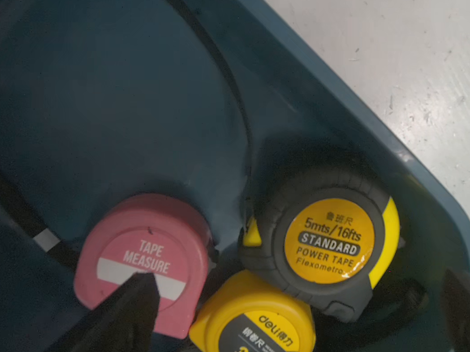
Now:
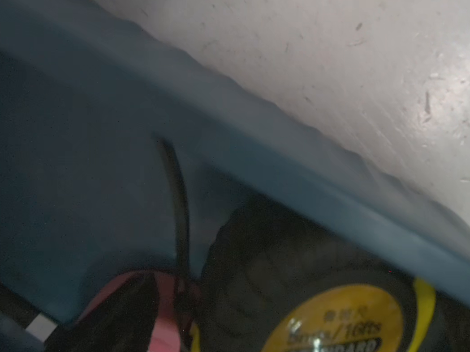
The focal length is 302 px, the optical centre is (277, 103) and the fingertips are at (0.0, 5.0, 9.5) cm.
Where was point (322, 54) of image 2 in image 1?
[334, 62]
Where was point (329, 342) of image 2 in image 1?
[328, 235]
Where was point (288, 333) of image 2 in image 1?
[306, 219]
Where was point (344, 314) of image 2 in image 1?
[338, 218]
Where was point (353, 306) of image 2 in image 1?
[344, 214]
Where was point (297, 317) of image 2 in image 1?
[312, 210]
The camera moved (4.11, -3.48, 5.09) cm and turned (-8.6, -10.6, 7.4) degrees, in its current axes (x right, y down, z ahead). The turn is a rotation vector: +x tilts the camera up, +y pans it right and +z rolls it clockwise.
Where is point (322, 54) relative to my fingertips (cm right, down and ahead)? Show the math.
Same point in image 1: (334, 62)
Lens distortion: small
Corrected for the turn = (334, 62) rotated by (8.6, 10.6, -7.4) degrees = (388, -1)
Parallax in x = 388 − 322 = 66 px
Pixels from centre = 388 − 277 = 111 px
Depth = (focal length × move right − pixels from centre × move ahead) ÷ parallax = (302 × 4.11 − 111 × 5.09) ÷ 66 = (1241.22 − 564.99) ÷ 66 = 676.23 ÷ 66 = 10.2 cm
Right of the camera = (x − centre x) × depth ÷ focal length = (322 − 277) × 10.2 ÷ 302 = 1.5 cm
Down from the camera = (y − centre y) × depth ÷ focal length = (54 − 103) × 10.2 ÷ 302 = -1.7 cm
From the fingertips = (right, down, depth) − fingertips = (1.5, -1.7, 10.2) − (0.0, 5.0, 9.5) = (1.5, -6.7, 0.7) cm
Between the fingers? no
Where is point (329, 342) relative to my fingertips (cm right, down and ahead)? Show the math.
Same point in image 1: (328, 235)
Lens distortion: small
Corrected for the turn = (328, 235) rotated by (8.6, 10.6, -7.4) degrees = (398, 178)
Parallax in y = 178 − 342 = -164 px
Pixels from centre = 178 − 103 = 75 px
Depth = (focal length × move down − pixels from centre × move ahead) ÷ parallax = (302 × (-3.48) − 75 × 5.09) ÷ (-164) = (-1050.96 − 381.75) ÷ (-164) = -1432.71 ÷ (-164) = 8.7 cm
Right of the camera ≈ 1.5 cm
Down from the camera ≈ 6.5 cm
From the fingertips = (right, down, depth) − fingertips = (1.5, 6.5, 8.7) − (0.0, 5.0, 9.5) = (1.5, 1.5, -0.8) cm
Between the fingers? yes
